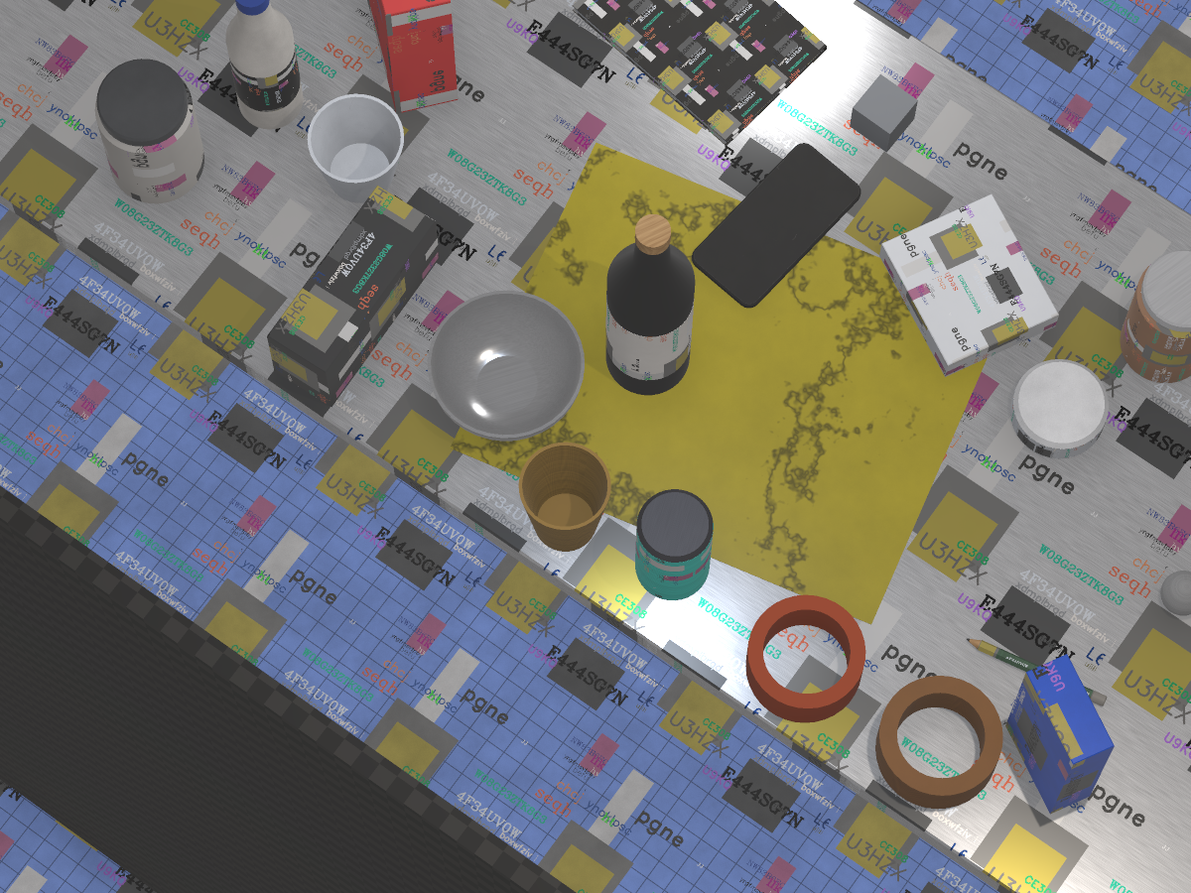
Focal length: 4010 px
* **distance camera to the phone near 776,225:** 12.0 feet
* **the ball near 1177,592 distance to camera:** 11.5 feet
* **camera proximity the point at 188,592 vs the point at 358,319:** The point at 358,319
